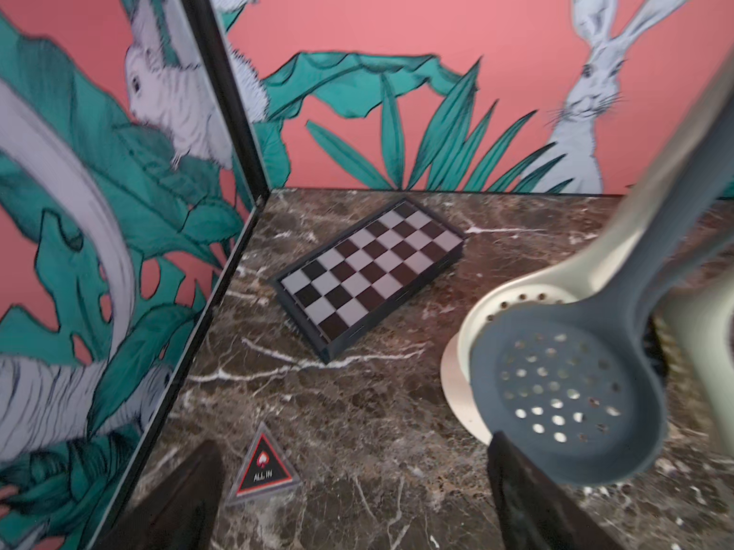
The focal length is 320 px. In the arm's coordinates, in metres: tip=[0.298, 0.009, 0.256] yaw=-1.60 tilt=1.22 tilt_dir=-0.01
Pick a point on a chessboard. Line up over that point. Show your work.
Chessboard: pixel (339, 290)
Going straight down, the gripper lands at: (370, 543)
Offset right in the picture ~ -0.028 m
Offset up in the picture ~ 0.226 m
Picture right, in the arm's axes = (cos(yaw), sin(yaw)) = (cos(-1.60), sin(-1.60)) = (-0.029, -1.000)
Picture up, in the arm's axes = (-sin(yaw), cos(yaw)) = (1.000, -0.029)
Move = offset right * picture right + offset up * picture up = -0.028 * (-0.029, -1.000) + 0.226 * (1.000, -0.029) = (0.227, 0.021) m
Target = tip + move = (0.298, 0.009) + (0.227, 0.021) = (0.525, 0.030) m
Distance to move = sqrt(0.227**2 + 0.021**2) = 0.228 m
Lined up before the move (within 0.02 m)? 0.228 >= 0.02, so no
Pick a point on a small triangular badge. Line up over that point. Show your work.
Small triangular badge: pixel (267, 475)
Going straight down, the gripper lands at: (370, 543)
Offset right in the picture ~ -0.096 m
Offset up in the picture ~ 0.048 m
Picture right, in the arm's axes = (cos(yaw), sin(yaw)) = (cos(-1.60), sin(-1.60)) = (-0.029, -1.000)
Picture up, in the arm's axes = (-sin(yaw), cos(yaw)) = (1.000, -0.029)
Move = offset right * picture right + offset up * picture up = -0.096 * (-0.029, -1.000) + 0.048 * (1.000, -0.029) = (0.051, 0.095) m
Target = tip + move = (0.298, 0.009) + (0.051, 0.095) = (0.349, 0.104) m
Distance to move = sqrt(0.051**2 + 0.095**2) = 0.108 m
Lined up before the move (within 0.02 m)? 0.108 >= 0.02, so no
